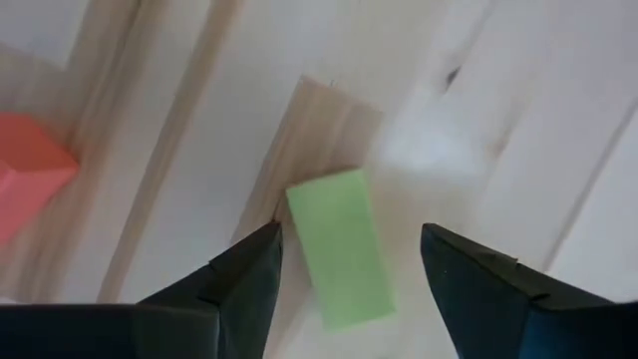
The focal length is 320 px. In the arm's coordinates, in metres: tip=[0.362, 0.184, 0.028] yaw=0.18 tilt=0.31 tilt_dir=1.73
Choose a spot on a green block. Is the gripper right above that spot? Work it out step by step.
Green block: at (339, 244)
Where the gripper would land: (349, 225)
Offset right in the picture: about -0.003 m
Offset up in the picture: about -0.008 m
Picture right, in the arm's axes = (cos(yaw), sin(yaw)) = (cos(0.18), sin(0.18)) = (0.984, 0.179)
Picture up, in the arm's axes = (-sin(yaw), cos(yaw)) = (-0.179, 0.984)
Move = offset right * picture right + offset up * picture up = -0.003 * (0.984, 0.179) + (-0.008) * (-0.179, 0.984) = (-0.002, -0.008) m
Goal = tip + move = (0.362, 0.184) + (-0.002, -0.008) = (0.360, 0.176) m
Length of the move = sqrt((-0.002)^2 + (-0.008)^2) = 0.008 m
Lined up (within 0.02 m)? 0.008 < 0.02, so yes
